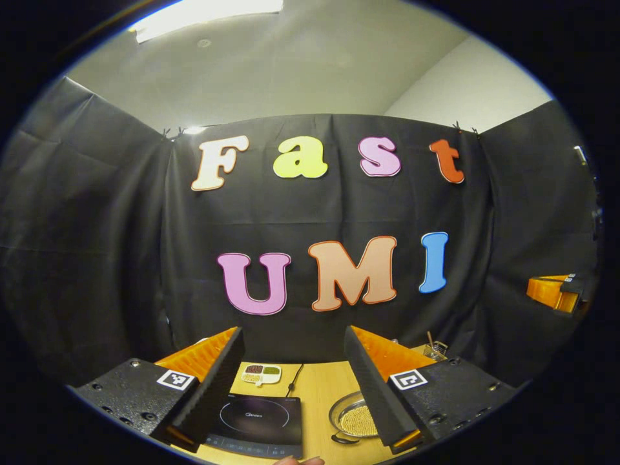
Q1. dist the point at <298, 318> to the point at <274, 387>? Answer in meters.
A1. Approx. 0.344m.

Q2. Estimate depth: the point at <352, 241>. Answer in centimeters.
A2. Approx. 75.5cm.

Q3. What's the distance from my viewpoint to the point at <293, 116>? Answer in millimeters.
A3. Approx. 832mm.

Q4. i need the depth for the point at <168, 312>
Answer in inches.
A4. Approx. 27.7in.

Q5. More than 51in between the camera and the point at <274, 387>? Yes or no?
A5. No.

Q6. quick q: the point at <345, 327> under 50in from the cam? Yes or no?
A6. Yes.

